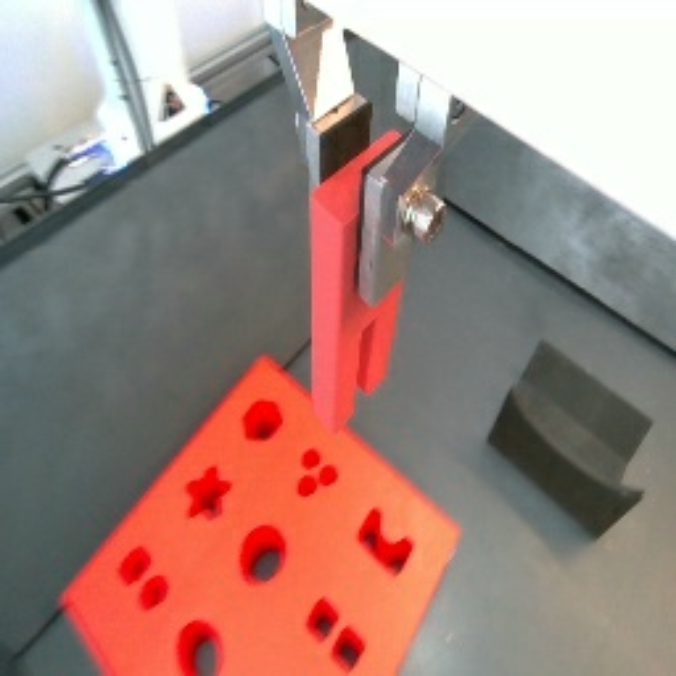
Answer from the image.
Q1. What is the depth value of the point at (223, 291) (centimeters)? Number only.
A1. 44.2

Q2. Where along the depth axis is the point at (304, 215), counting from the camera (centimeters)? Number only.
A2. 49.5

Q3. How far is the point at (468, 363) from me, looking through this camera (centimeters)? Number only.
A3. 49.0

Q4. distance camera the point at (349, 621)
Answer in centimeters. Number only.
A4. 31.5

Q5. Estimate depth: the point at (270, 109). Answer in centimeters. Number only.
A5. 47.2

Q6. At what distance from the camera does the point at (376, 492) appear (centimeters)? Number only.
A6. 36.4

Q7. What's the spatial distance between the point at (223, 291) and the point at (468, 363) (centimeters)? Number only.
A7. 28.9

